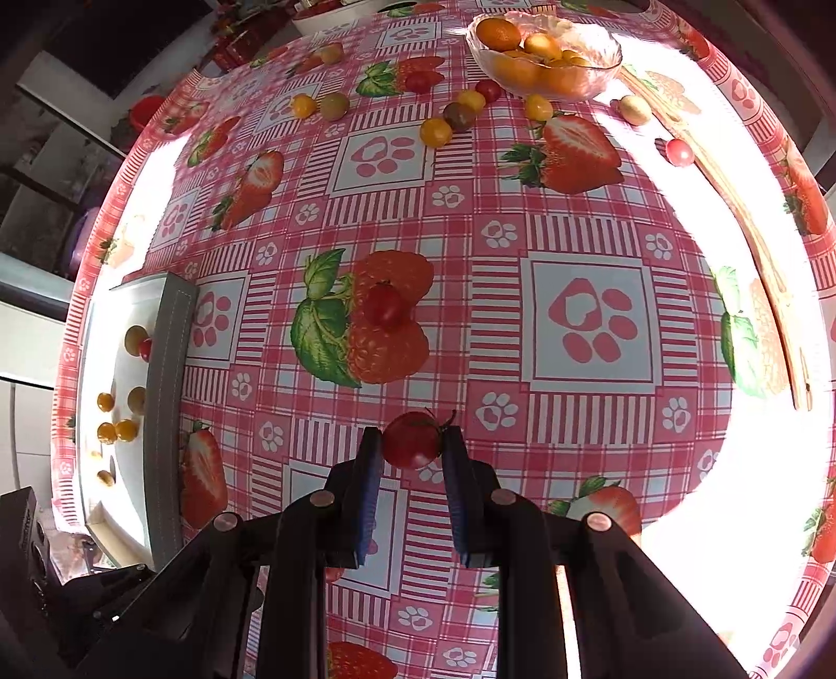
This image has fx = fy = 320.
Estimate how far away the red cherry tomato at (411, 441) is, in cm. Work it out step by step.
Actual size: about 2.3 cm
Opposite edges: (411, 411), (411, 469)
Size in pixels = 469 - 411 = 58 px
Depth = focal length * actual size / size in pixels = 320 * 2.3 / 58 = 12.7 cm
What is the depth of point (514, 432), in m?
0.144
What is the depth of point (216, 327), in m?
0.208
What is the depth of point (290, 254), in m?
0.199
